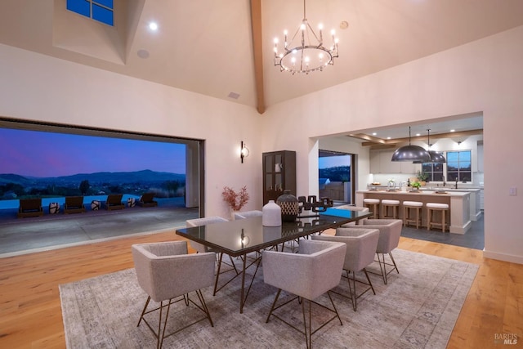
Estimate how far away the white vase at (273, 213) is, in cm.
271.1
